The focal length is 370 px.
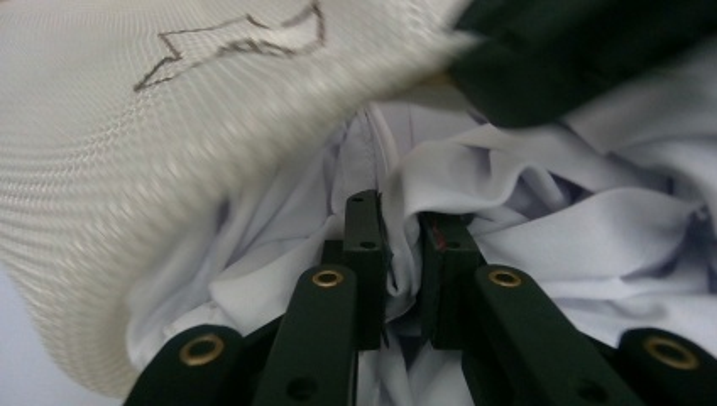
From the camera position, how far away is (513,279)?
2.64 inches

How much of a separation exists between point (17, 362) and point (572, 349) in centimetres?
20.8

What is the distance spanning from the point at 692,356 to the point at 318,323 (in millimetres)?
54

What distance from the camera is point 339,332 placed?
5.4 cm

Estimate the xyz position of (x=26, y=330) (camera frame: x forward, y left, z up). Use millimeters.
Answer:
(161, 147, -56)

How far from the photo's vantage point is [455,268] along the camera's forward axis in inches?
2.83

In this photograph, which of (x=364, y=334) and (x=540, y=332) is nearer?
(x=540, y=332)

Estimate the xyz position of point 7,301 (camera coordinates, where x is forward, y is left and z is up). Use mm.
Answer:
(167, 160, -45)

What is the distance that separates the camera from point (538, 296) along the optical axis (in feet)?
0.20

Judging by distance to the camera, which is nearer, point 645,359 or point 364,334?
point 645,359

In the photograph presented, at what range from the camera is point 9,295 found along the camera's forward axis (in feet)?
0.55

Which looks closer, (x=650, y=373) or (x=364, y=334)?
(x=650, y=373)

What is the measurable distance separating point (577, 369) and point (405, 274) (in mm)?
41

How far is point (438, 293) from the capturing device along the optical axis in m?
0.07

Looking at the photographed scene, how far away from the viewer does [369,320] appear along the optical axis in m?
0.07

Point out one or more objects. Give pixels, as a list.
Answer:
- white cloth [543, 193]
- raised mesh bag [154, 153]

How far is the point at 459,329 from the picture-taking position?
2.93 inches
